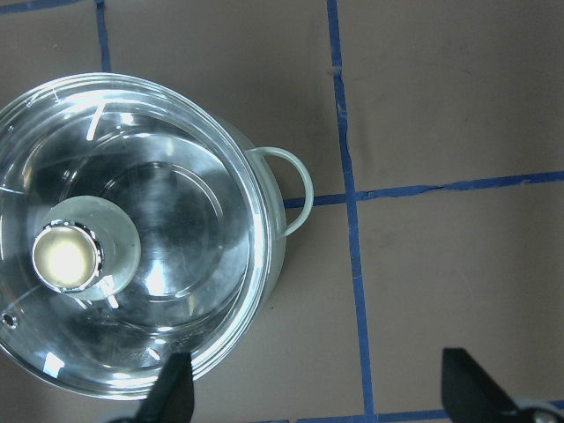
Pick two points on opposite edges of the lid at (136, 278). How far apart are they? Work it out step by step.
Real size ≈ 24.1 cm
Opposite edges: (136, 78), (136, 397)
Size in pixels = 397 - 78 = 319 px
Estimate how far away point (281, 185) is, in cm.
42.6
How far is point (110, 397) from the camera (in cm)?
31.5
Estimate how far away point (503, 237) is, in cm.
41.5
